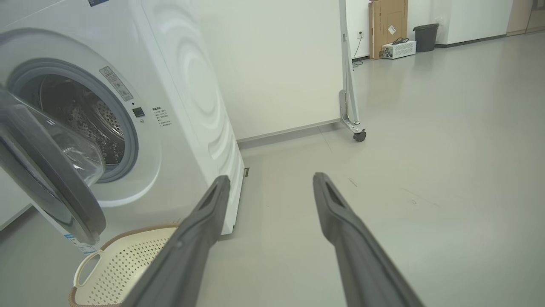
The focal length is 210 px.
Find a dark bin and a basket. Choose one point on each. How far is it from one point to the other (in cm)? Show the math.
Dark bin: at (424, 31), depth ≈ 248.2 cm
Basket: at (127, 254), depth ≈ 61.5 cm
Offset in the image plane ≈ 292.4 cm
Depth offset = 248.2 - 61.5 = 186.7 cm
Distance = √(offset in the image plane² + depth offset²) = √(292.4² + 186.7²) = 346.9 cm
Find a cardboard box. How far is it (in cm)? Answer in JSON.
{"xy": [381, 15], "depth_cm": 227.9}
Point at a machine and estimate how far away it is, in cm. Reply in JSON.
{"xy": [107, 68], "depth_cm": 42.7}
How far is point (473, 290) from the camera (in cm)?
40.6
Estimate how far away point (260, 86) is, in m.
1.044
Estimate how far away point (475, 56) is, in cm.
182.5
